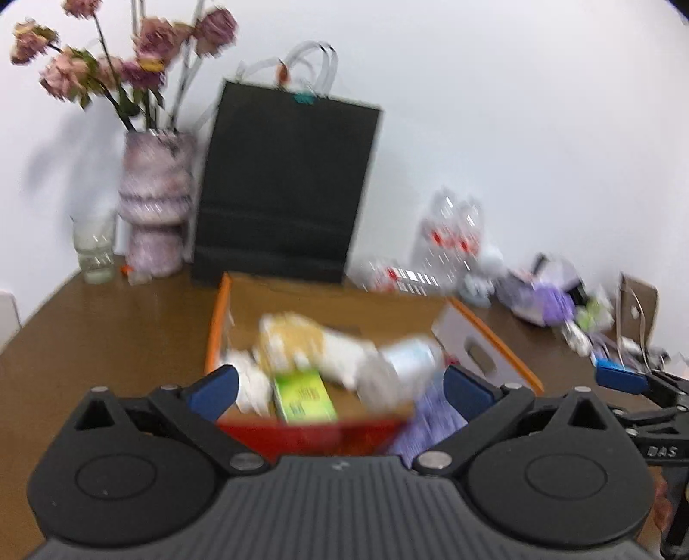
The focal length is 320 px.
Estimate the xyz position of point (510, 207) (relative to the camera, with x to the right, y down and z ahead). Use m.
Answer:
(0.407, -0.197, 0.687)

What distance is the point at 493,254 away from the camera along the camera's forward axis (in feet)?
2.165

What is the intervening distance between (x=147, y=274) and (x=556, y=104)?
98.7cm

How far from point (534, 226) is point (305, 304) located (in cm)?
65.7

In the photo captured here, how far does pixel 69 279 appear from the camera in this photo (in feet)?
1.301

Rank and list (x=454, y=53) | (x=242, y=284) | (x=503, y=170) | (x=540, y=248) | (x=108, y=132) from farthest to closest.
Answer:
(x=540, y=248), (x=503, y=170), (x=454, y=53), (x=108, y=132), (x=242, y=284)

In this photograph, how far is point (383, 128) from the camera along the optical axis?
561mm

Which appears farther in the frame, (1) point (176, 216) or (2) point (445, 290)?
(2) point (445, 290)

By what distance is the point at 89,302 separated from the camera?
364 millimetres

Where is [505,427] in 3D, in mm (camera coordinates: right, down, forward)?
(42, 36, 69)

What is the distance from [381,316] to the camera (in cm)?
46.2

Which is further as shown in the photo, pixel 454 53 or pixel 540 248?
pixel 540 248

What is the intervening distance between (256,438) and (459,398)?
0.151m

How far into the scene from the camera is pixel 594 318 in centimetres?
68.6

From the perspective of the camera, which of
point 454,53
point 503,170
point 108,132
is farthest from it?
point 503,170

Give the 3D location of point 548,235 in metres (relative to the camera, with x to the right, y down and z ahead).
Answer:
(0.569, -0.146, 0.745)

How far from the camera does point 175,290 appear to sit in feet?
1.510

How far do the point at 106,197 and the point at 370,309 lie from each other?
551 millimetres

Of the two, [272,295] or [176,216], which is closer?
[272,295]

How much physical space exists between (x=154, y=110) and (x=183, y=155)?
0.291 feet

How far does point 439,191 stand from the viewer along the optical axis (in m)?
0.639

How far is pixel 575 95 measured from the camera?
0.575 meters

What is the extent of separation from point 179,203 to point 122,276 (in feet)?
0.531
